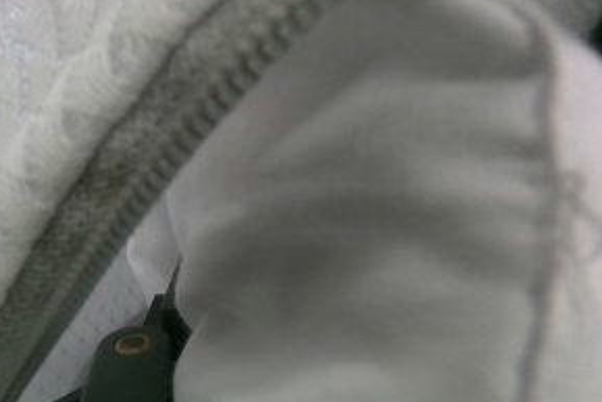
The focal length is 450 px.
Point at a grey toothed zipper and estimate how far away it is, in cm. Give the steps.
Location: (238, 38)
Endpoints: (92, 158), (150, 205)
Size in the image = sqrt((150 - 92)^2 + (205 - 158)^2) = 75 px
True size: about 1.2 cm
Depth = focal length * true size / size in the image = 450 * 1.2 / 75 = 7.2 cm
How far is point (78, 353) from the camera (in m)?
0.135
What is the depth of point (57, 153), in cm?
7.2
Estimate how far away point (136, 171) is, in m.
0.075
